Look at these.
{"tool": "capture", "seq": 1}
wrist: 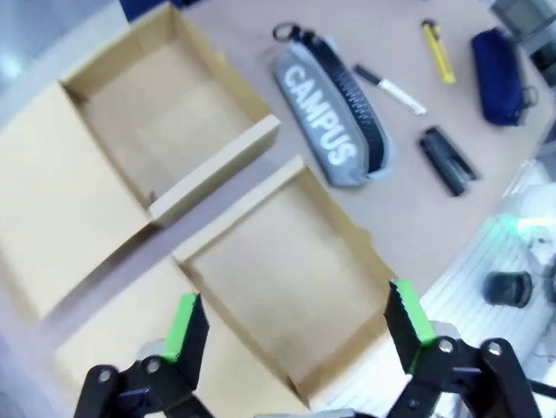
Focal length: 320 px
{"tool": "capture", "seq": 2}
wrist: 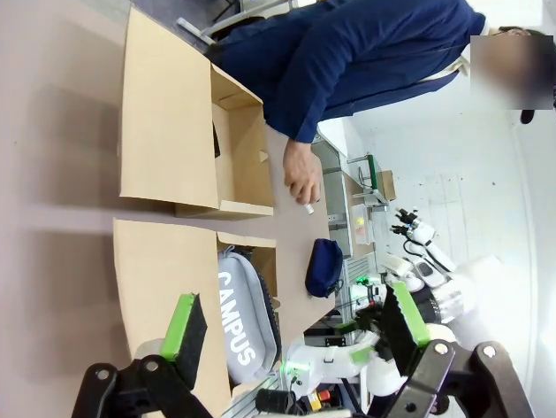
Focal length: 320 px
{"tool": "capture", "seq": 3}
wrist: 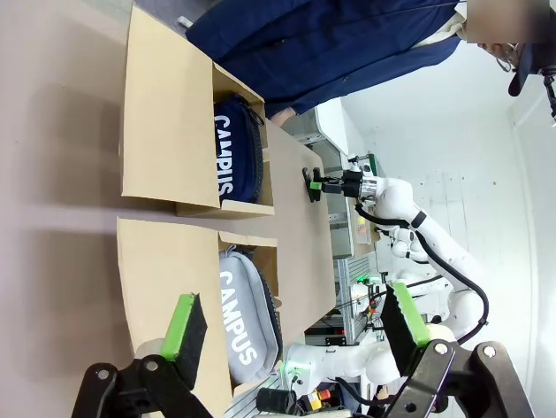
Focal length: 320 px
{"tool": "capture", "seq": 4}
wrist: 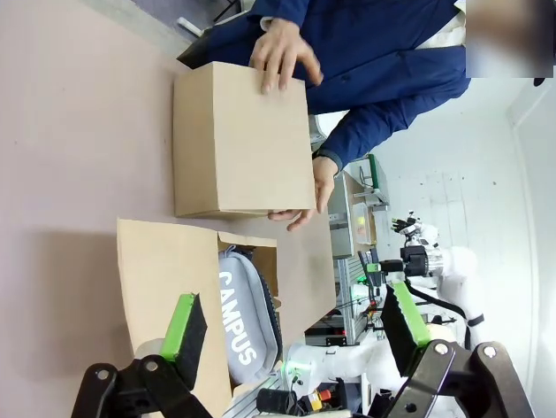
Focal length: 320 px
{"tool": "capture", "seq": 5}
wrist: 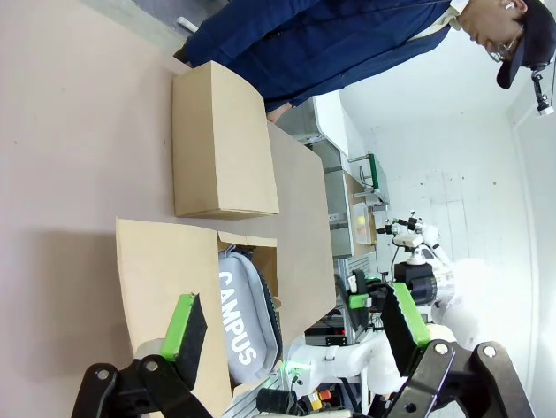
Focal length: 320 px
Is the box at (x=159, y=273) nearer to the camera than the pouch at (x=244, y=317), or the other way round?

The box.

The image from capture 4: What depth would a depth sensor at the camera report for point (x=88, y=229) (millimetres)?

339mm.

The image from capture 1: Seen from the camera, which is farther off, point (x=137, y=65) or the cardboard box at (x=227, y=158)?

Point (x=137, y=65).

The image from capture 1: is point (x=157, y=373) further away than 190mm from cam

No.

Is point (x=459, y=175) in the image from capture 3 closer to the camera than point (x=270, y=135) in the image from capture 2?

No.

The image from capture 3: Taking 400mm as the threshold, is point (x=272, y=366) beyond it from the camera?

Yes.

